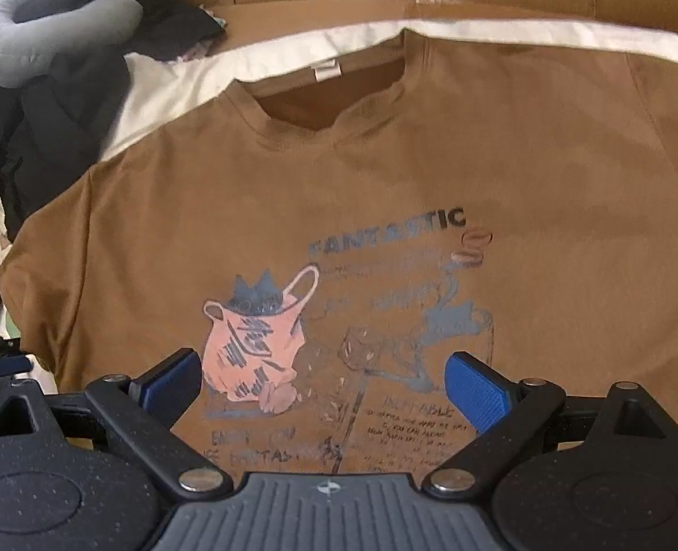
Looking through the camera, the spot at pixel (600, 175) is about 27cm away.
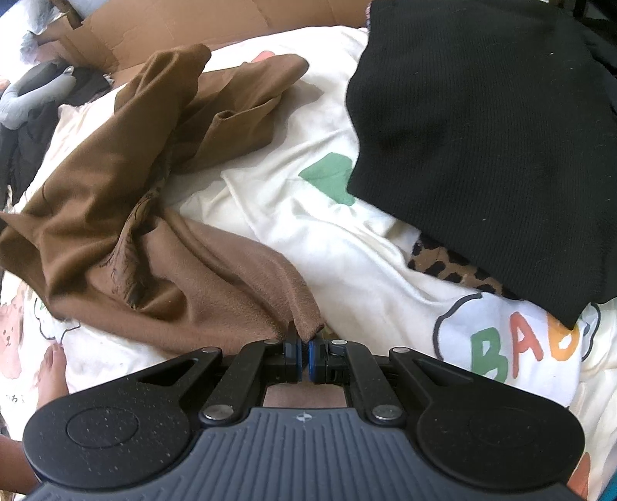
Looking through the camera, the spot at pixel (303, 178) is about 25cm away.
